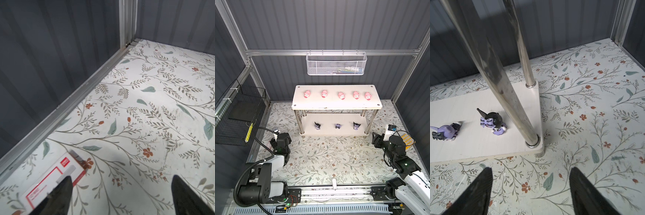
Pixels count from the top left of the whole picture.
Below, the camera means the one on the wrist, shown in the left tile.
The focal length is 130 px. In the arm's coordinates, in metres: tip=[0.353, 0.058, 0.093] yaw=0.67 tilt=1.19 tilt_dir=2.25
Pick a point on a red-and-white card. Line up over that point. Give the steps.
Red-and-white card: at (51, 183)
Going straight down, the gripper lands at: (122, 201)
Error right in the picture ≈ -0.090 m
Error up in the picture ≈ 0.018 m
Picture right, in the arm's axes = (cos(yaw), sin(yaw)) = (cos(0.67), sin(0.67)) = (0.784, 0.621)
Picture up, in the arm's axes = (-sin(yaw), cos(yaw)) = (-0.621, 0.784)
Move = error right × picture right + error up × picture up = -0.090 × (0.784, 0.621) + 0.018 × (-0.621, 0.784) = (-0.082, -0.042) m
Goal = tip + move = (0.353, 0.058) + (-0.082, -0.042) = (0.271, 0.016) m
Distance to move = √((-0.082)² + (-0.042)²) = 0.092 m
Already lined up (within 0.02 m)? 0.092 ≥ 0.02, so no
